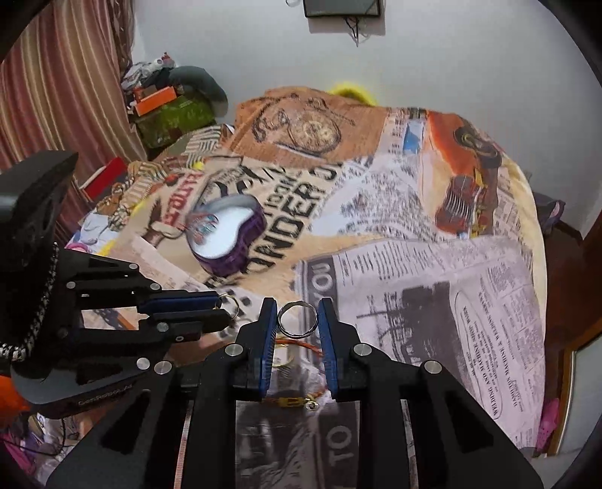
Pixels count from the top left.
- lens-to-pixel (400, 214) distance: 23.9 centimetres
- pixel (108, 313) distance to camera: 21.4 centimetres
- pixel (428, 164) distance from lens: 35.2 centimetres
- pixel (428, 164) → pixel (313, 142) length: 27.0 centimetres
